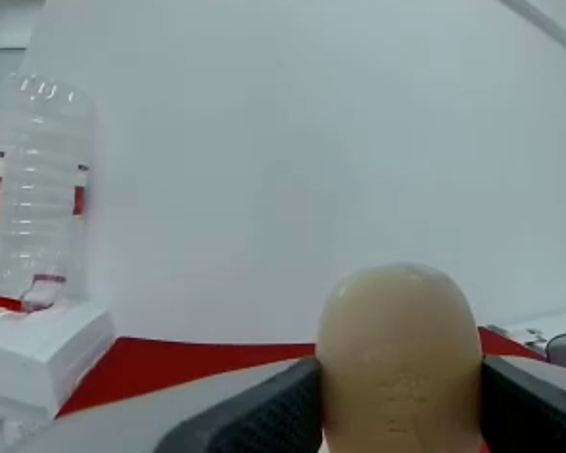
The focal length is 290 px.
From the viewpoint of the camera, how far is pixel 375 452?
75 millimetres

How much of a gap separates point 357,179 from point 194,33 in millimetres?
581

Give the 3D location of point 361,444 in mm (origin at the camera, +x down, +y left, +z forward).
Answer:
(69, -19, 78)

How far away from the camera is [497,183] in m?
0.826

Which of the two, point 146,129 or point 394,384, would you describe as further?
point 146,129

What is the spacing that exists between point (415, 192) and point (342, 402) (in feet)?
2.695

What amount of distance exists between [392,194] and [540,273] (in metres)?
0.812

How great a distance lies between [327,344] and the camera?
0.088m

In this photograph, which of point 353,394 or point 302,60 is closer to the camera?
point 353,394

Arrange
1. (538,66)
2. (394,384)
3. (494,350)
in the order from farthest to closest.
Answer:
(538,66), (494,350), (394,384)

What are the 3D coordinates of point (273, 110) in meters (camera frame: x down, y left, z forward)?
(-0.295, 0.036, 0.741)

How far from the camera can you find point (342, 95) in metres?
0.754

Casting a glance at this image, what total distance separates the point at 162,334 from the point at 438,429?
810 mm

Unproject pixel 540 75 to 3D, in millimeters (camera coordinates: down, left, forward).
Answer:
(-682, -1039, 816)

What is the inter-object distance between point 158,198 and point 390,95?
681mm

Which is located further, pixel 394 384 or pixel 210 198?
pixel 210 198

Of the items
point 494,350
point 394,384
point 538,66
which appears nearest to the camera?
point 394,384

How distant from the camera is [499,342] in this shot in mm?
719

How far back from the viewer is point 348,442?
0.266 ft

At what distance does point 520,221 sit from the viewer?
852 mm

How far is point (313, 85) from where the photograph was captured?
745 mm

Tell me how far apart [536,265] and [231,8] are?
1422 millimetres

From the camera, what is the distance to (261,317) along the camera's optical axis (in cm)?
78.2
